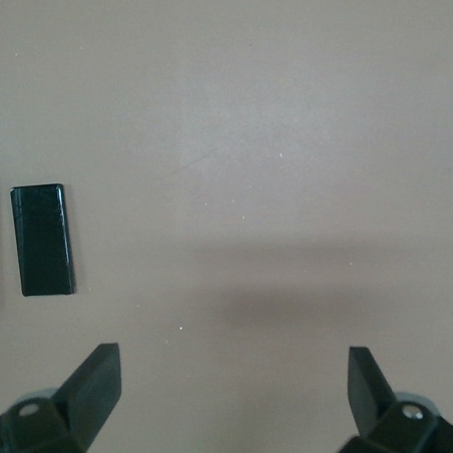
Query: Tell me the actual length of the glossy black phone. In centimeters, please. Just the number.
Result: 16
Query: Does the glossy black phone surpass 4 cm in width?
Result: Yes
